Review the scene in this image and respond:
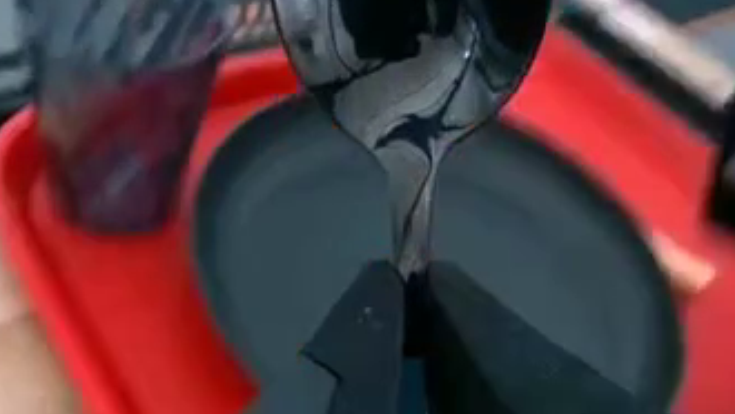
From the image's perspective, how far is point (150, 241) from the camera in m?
0.356

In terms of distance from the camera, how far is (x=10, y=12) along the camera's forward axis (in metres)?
1.875

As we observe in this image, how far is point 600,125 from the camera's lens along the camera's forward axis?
1.779 ft

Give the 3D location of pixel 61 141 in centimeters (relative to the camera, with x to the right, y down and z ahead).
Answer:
(-13.4, -2.9, 30.9)

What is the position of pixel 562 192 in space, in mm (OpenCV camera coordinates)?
(114, -9, 430)

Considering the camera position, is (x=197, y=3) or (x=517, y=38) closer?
(x=517, y=38)

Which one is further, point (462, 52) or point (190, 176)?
point (190, 176)

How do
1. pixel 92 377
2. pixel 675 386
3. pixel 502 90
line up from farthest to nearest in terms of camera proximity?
pixel 675 386, pixel 92 377, pixel 502 90

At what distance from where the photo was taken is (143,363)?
0.309 m

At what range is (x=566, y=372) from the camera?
0.072 metres

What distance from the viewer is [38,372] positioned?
295 mm

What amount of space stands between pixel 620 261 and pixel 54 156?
0.295m

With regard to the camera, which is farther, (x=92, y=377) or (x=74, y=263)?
(x=74, y=263)

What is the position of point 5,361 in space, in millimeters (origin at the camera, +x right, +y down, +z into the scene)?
(-150, 64, 293)

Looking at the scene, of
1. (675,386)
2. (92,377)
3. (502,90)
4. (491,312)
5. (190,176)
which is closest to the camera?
(491,312)

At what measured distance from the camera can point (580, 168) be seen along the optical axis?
433mm

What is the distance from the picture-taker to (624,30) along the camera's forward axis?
648 mm

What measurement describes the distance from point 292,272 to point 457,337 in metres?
0.280

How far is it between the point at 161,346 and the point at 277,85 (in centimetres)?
20.1

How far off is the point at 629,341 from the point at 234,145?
222mm

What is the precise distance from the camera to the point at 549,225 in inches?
16.62

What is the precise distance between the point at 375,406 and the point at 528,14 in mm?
65

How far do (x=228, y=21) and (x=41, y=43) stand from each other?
0.078 metres
